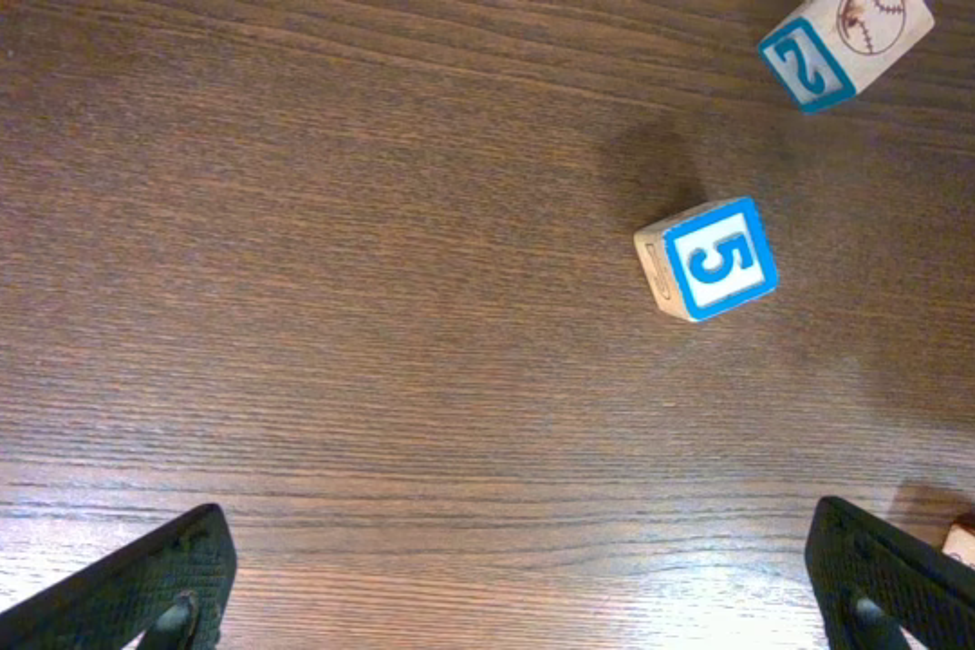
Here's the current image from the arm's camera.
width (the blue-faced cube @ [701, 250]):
3.9 cm
